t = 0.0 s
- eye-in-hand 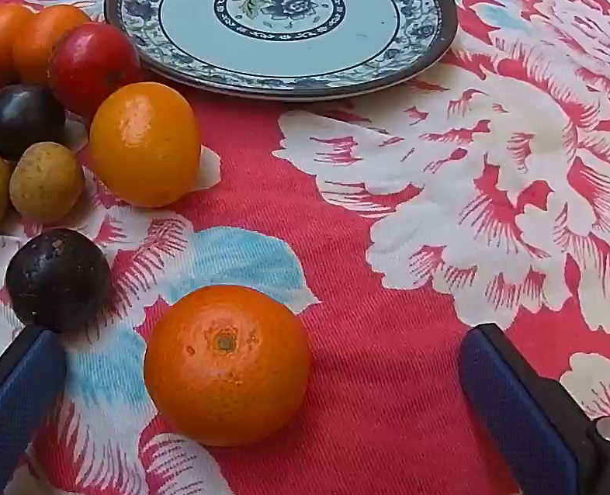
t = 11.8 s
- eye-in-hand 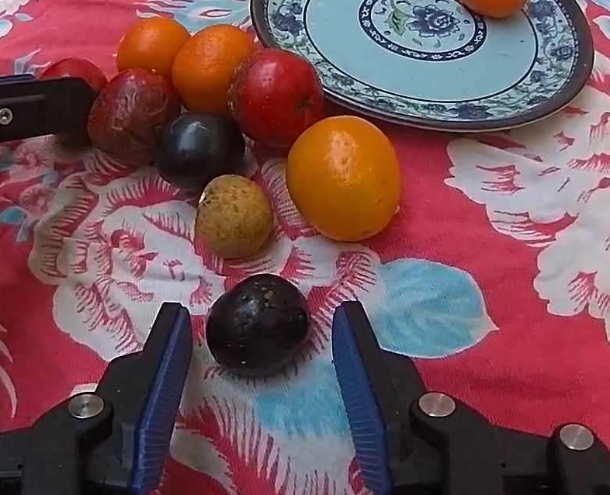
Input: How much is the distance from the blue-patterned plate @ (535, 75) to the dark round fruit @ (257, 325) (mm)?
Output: 144
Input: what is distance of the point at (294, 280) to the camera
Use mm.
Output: 137
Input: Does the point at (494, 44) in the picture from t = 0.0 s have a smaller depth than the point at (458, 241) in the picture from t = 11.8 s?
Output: no
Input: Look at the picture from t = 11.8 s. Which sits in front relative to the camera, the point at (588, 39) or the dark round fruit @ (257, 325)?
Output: dark round fruit @ (257, 325)
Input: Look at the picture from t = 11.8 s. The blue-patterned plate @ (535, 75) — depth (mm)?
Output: 167
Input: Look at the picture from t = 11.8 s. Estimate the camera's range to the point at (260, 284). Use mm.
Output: 120
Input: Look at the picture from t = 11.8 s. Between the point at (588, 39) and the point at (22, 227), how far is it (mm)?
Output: 238
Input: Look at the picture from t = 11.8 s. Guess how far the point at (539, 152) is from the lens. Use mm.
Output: 156
